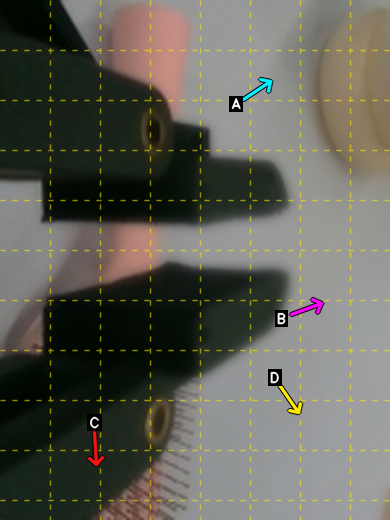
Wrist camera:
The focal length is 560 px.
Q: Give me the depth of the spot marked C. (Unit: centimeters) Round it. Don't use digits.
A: seven centimetres
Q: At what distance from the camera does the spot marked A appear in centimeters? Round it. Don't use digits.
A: twenty-nine centimetres
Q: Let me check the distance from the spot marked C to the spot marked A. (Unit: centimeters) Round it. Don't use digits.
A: twenty-five centimetres
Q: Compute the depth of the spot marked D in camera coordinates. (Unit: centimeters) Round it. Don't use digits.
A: thirty-one centimetres
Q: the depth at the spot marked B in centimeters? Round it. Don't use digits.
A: thirty-three centimetres
